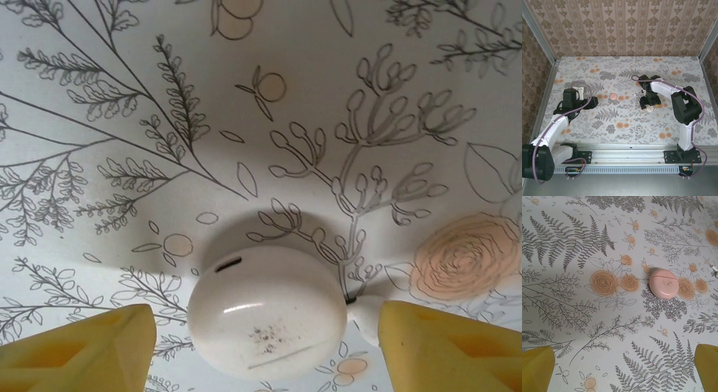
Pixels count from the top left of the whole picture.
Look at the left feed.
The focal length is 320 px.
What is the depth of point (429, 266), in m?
0.11
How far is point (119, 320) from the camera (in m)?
0.08
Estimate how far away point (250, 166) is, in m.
0.09
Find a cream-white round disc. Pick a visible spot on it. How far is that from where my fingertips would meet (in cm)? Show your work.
Where the fingertips would meet: pixel (267, 317), depth ≈ 9.3 cm
Cream-white round disc: pixel (265, 314), depth ≈ 8.7 cm
Forward = object depth − fingertip depth = 8.7 − 9.3 = -0.6 cm
Right of the fingertips ≈ -0.1 cm
Down from the fingertips ≈ -0.3 cm
Total distance = √(forward² + right² + down²) = √((-0.6)² + (-0.1)² + (-0.3)²) = 0.7 cm
